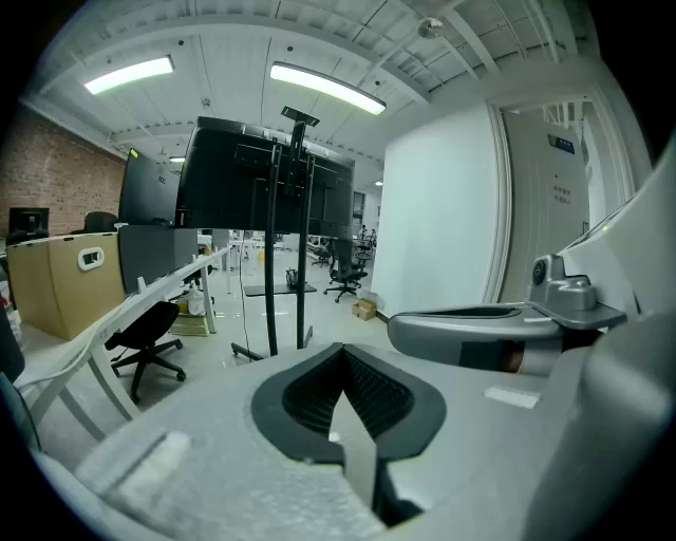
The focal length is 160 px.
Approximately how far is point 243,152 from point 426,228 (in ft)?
5.105

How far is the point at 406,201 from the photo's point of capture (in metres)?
1.614

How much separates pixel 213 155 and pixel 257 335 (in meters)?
1.481

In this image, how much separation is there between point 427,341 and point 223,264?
4.100 meters

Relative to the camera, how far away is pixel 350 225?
4.009ft

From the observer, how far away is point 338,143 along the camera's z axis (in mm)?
2460

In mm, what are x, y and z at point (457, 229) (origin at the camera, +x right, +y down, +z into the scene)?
(974, -314, 1126)

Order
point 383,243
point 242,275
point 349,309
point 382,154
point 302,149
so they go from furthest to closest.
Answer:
1. point 242,275
2. point 382,154
3. point 349,309
4. point 383,243
5. point 302,149

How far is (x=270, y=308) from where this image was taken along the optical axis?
0.869m

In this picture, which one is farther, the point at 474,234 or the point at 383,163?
the point at 383,163

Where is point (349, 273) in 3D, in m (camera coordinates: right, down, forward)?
(0.132, 0.081, 2.352)

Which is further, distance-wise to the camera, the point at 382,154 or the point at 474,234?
the point at 382,154

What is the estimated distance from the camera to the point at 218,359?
0.954 metres

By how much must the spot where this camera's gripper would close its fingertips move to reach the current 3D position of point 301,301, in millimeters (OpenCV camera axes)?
(-255, 165, 881)

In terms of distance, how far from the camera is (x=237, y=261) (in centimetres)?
368.0

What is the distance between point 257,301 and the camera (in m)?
2.100

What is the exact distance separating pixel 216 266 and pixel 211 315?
280.7 centimetres

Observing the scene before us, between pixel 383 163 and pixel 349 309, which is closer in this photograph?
pixel 349 309

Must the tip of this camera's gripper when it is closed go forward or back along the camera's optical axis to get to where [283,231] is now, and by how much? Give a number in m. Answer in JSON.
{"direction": "forward", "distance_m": 0.795}

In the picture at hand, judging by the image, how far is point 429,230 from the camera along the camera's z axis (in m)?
1.377

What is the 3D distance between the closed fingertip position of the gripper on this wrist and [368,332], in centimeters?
171.1

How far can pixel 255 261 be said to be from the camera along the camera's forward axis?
4.020 m

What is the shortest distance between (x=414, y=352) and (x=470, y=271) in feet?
4.463

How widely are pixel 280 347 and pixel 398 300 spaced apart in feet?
4.292

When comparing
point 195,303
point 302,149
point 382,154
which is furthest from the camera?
point 382,154

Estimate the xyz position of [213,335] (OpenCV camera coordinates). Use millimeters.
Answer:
(-1191, 641, 1205)

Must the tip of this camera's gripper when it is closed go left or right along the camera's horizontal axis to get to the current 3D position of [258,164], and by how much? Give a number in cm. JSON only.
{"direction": "left", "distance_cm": 45.1}
